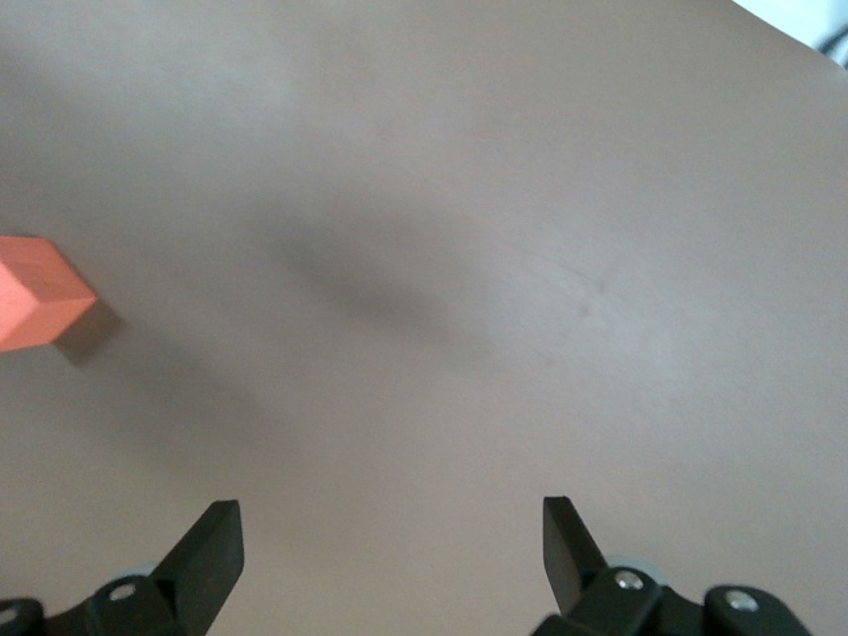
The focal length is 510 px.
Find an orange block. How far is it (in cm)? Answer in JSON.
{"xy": [45, 297], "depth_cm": 35.3}
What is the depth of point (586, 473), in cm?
39.9
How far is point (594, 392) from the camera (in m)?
0.390
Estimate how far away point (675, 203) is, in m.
0.367
